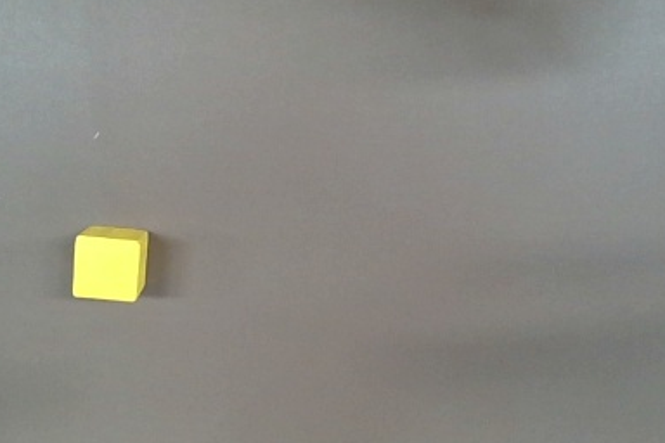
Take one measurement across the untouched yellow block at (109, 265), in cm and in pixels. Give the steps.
Real size ≈ 5.8 cm
Endpoints: (106, 299), (113, 227)
Size in pixels = √((113 - 106)² + (299 - 227)²) = 72 px
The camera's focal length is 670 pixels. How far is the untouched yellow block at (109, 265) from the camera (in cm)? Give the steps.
Distance from the camera = focal length × real size / size in pixels = 670 × 5.8 / 72 = 54.0 cm
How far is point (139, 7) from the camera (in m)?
0.526
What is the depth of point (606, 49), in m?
0.541
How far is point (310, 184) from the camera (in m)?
0.559
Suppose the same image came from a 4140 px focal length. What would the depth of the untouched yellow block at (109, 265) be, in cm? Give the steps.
Distance from the camera = focal length × real size / size in pixels = 4140 × 5.8 / 72 = 333.5 cm
